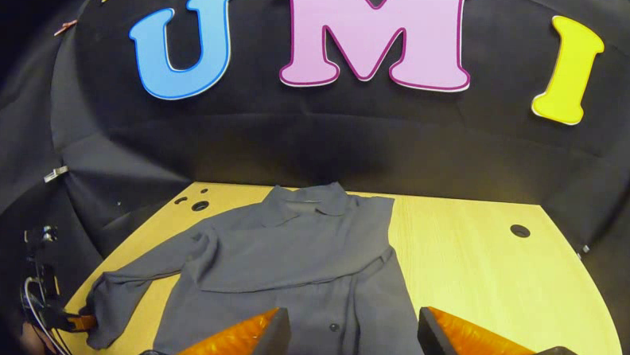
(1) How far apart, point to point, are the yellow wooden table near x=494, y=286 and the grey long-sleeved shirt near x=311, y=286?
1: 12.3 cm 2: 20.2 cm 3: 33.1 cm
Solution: 3
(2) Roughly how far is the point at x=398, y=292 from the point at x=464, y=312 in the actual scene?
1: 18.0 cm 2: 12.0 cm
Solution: 2
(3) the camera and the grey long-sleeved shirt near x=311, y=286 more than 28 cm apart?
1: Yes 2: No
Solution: 1
